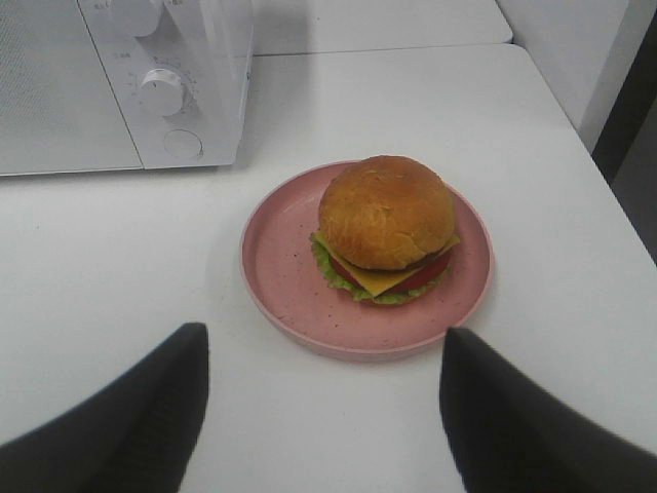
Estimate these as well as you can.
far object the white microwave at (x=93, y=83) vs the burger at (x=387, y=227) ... white microwave
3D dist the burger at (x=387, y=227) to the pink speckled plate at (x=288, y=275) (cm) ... 11.7
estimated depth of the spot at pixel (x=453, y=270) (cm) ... 41.8
